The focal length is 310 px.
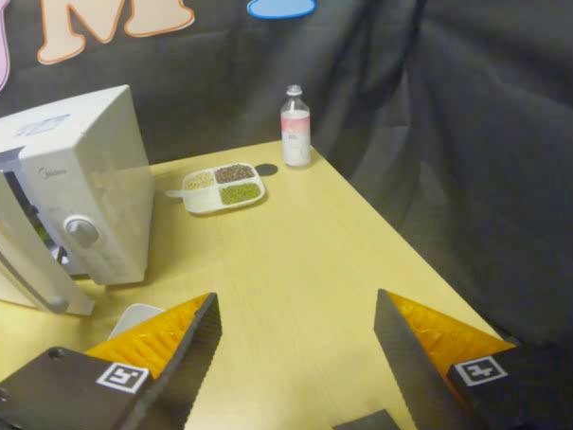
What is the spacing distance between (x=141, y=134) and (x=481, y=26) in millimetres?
894

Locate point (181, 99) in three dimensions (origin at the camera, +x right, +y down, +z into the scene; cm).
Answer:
(-24.6, -29.4, 62.4)

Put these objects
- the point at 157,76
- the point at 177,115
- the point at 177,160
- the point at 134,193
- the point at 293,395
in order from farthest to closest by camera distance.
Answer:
the point at 177,160 > the point at 177,115 > the point at 157,76 > the point at 134,193 > the point at 293,395

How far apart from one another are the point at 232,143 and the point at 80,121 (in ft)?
1.563

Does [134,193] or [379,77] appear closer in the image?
[134,193]

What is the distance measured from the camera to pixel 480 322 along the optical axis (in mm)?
298

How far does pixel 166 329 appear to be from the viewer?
0.111 meters

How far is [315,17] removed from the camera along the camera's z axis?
577 mm

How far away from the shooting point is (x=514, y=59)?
458 millimetres

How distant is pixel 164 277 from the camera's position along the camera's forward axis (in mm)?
416

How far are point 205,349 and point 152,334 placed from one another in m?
0.024

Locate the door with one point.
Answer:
(3,252)

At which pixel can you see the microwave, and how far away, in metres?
(84, 147), 0.262 metres

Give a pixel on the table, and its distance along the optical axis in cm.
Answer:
(292, 252), 45.2 cm

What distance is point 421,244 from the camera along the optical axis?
101.0cm

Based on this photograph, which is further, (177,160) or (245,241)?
(177,160)

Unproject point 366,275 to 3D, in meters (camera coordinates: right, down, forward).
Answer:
(0.108, 0.096, 0.402)

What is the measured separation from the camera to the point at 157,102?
1.993ft

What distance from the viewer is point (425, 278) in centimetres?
37.9

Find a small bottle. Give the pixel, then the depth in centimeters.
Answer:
(296, 127), 59.3 centimeters

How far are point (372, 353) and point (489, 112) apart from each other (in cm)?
68.2
